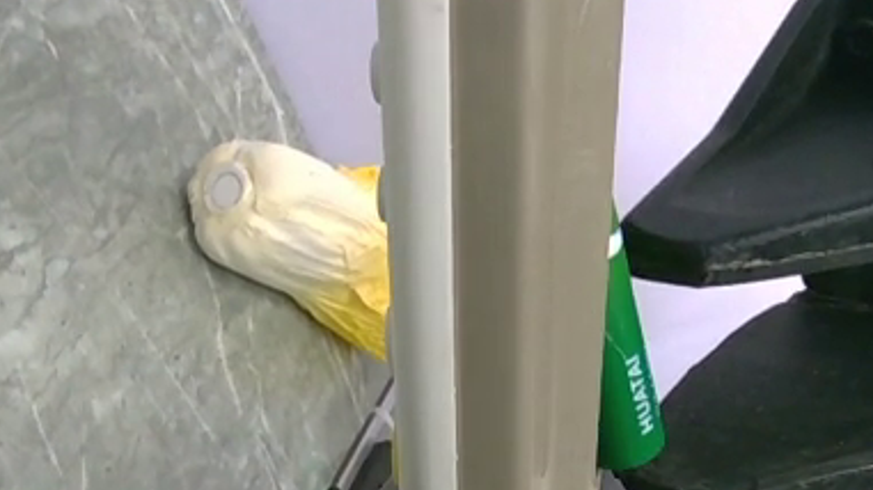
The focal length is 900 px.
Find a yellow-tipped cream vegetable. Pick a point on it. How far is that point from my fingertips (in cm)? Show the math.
Where the fingertips would meet: at (520, 481), depth ≈ 14.9 cm
Yellow-tipped cream vegetable: at (292, 220), depth ≈ 48.9 cm
Ahead = object depth - fingertip depth = 48.9 - 14.9 = 34.0 cm
Right of the fingertips ≈ -13.8 cm
Down from the fingertips ≈ -10.1 cm
Distance = √(ahead² + right² + down²) = √(34.0² + (-13.8)² + (-10.1)²) = 38.1 cm
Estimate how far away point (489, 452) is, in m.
0.087
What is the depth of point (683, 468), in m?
0.119
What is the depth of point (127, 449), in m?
0.394
